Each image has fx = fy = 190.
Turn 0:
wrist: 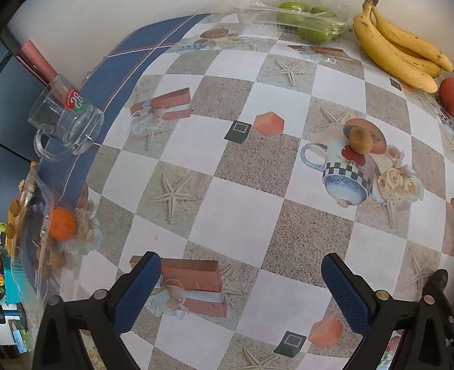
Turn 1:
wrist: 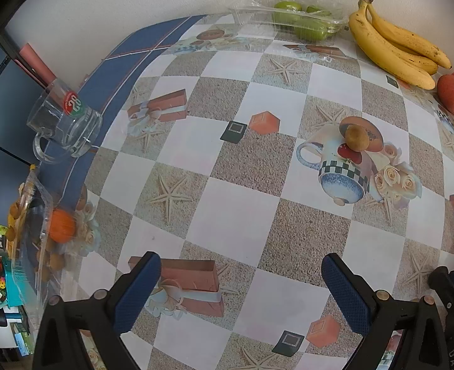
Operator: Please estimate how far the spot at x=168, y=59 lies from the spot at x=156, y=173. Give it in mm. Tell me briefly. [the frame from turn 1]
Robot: Roughly 200 millimetres.
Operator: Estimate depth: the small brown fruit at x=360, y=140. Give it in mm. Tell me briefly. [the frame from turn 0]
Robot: Estimated at 139 millimetres.
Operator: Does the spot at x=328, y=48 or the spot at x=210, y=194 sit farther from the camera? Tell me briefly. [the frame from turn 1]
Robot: That's the spot at x=328, y=48.
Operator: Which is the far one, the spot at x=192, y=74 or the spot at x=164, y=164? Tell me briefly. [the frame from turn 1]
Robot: I think the spot at x=192, y=74.
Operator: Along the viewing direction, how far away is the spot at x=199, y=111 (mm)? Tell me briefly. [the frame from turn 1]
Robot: 205 millimetres from the camera.
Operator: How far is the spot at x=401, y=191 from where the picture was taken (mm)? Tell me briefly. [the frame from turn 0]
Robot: The depth is 132 millimetres.
